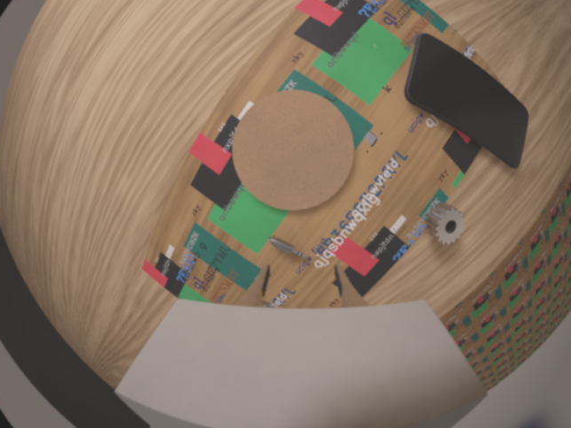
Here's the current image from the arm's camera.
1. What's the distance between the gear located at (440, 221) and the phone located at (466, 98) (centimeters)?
Around 11.8 centimeters, point to point.
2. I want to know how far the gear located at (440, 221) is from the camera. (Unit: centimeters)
Approximately 15.5 centimeters.
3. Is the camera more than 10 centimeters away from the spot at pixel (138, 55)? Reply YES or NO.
YES.
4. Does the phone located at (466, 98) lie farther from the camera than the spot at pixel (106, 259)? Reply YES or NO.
NO.
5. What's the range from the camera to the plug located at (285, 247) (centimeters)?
19.0 centimeters.
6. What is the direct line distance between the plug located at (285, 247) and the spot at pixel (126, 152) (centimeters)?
roughly 20.0 centimeters
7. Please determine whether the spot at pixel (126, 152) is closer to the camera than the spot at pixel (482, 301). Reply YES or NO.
YES.
